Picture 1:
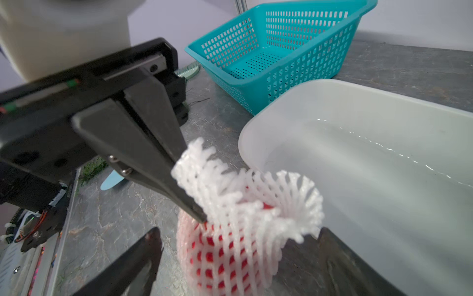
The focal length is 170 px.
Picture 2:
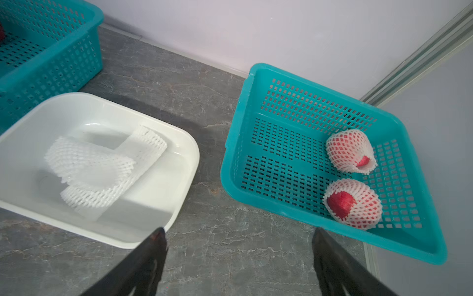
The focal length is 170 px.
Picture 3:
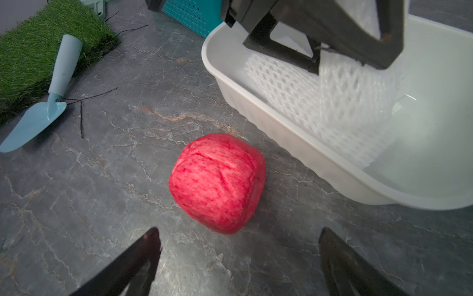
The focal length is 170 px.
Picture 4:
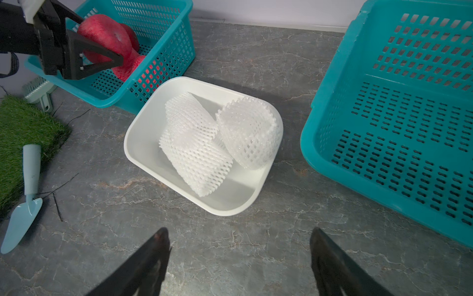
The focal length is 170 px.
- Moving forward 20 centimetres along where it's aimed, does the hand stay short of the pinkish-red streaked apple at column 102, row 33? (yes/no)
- yes
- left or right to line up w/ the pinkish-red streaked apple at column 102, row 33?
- left
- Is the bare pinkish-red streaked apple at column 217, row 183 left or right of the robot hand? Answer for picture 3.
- left
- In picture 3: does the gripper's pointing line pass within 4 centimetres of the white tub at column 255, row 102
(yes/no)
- no
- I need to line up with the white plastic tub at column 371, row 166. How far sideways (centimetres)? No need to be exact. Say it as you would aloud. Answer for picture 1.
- right sixteen centimetres
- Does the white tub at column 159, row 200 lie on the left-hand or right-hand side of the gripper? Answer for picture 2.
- left
